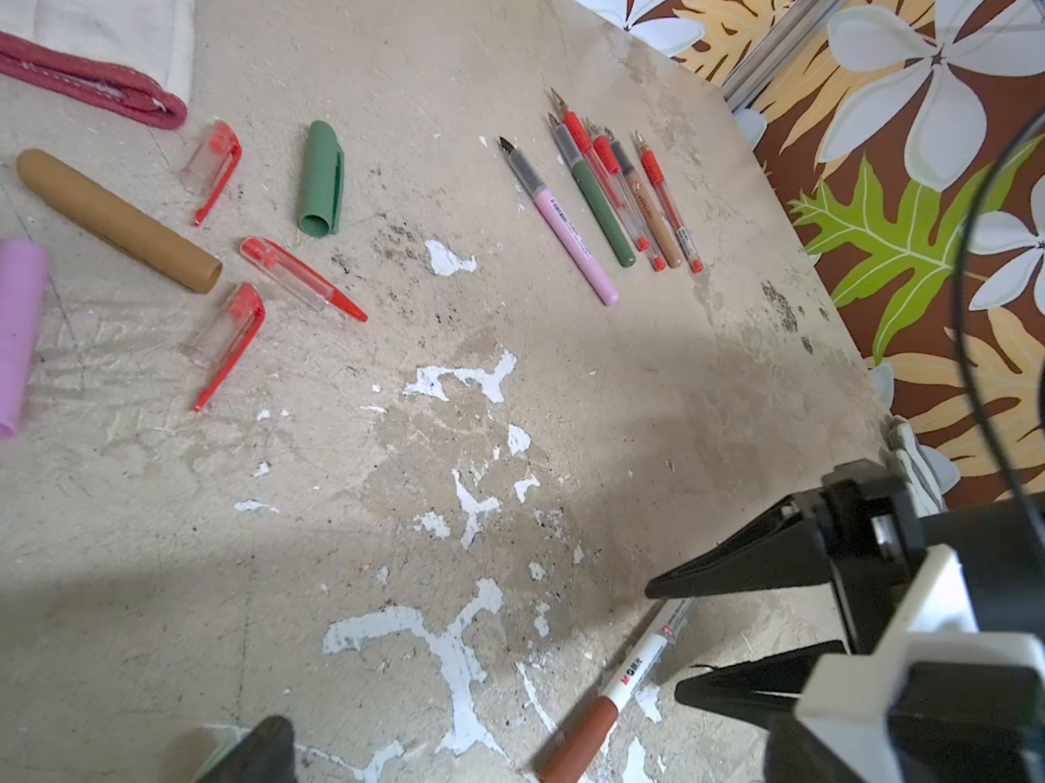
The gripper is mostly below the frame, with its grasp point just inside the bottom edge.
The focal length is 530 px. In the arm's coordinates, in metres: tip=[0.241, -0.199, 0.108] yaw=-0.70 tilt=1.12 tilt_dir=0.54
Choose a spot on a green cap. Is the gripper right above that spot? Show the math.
Green cap: pixel (323, 181)
Going straight down, the gripper lands at: (355, 769)
Offset right in the image ≈ -0.057 m
Offset up in the image ≈ 0.209 m
Image right, in the arm's axes = (cos(yaw), sin(yaw)) = (cos(-0.70), sin(-0.70)) = (0.765, -0.644)
Image up, in the arm's axes = (-sin(yaw), cos(yaw)) = (0.644, 0.765)
Move = offset right · image right + offset up · image up = -0.057 · (0.765, -0.644) + 0.209 · (0.644, 0.765) = (0.091, 0.197) m
Target = tip + move = (0.241, -0.199) + (0.091, 0.197) = (0.332, -0.002) m
Distance to move = √(0.091² + 0.197²) = 0.217 m
Lined up (within 0.02 m)? 0.217 ≥ 0.02, so no
